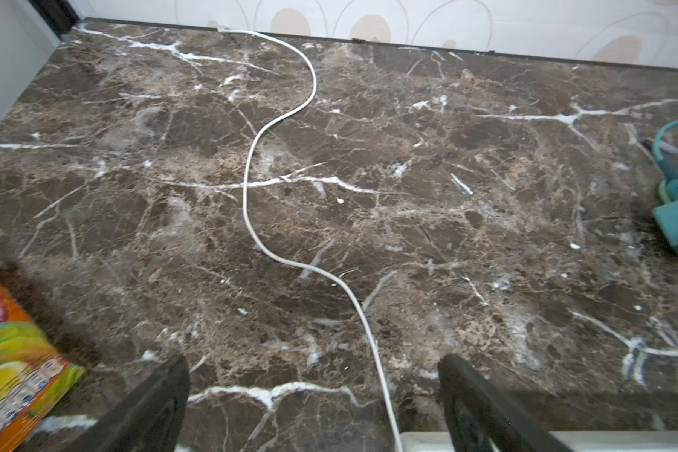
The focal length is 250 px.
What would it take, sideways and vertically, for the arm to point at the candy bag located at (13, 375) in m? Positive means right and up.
[-0.18, -0.05]
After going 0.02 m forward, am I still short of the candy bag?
yes
